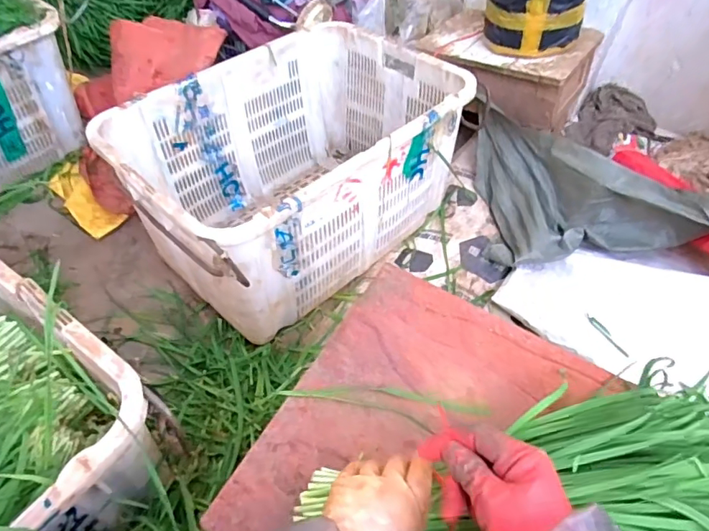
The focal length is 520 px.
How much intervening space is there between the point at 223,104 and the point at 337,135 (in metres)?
0.40

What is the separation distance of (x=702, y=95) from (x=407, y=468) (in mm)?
1616

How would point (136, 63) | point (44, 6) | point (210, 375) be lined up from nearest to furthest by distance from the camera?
point (210, 375)
point (44, 6)
point (136, 63)

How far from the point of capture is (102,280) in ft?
3.71

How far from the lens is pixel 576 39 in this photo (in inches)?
51.81

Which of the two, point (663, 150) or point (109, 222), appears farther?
point (663, 150)

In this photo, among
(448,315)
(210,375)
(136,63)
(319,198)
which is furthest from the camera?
(136,63)

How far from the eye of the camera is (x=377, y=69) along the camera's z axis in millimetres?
1272

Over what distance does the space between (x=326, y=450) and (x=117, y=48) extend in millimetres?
1366

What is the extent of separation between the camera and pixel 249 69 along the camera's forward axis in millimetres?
1186

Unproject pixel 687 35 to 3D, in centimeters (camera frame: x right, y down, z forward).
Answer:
(94.1, -65.1, 145.9)

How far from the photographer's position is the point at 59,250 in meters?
1.20

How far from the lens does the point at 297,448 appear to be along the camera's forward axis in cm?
53.8

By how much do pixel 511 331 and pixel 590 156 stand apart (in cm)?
73.3

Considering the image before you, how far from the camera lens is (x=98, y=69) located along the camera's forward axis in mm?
1645

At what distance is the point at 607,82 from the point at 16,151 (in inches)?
66.85

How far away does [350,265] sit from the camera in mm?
1101

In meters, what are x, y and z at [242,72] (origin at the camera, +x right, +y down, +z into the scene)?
(-0.255, -0.441, 1.174)

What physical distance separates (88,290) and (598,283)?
1109 mm

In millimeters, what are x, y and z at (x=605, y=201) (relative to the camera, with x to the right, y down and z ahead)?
(571, -146, 1171)

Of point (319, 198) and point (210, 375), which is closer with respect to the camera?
point (319, 198)

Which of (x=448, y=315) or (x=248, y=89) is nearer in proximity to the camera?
(x=448, y=315)

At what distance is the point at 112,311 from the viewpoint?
3.573ft
